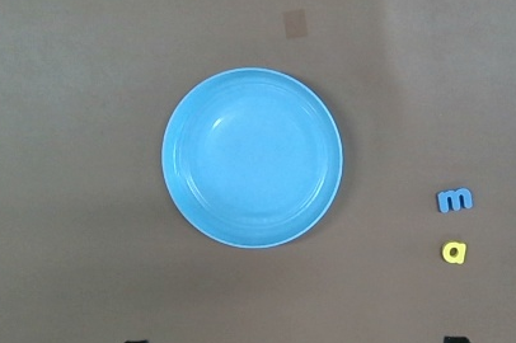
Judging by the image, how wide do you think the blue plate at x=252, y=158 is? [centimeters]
19.9 centimeters
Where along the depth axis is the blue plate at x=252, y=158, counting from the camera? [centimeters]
55.7 centimeters
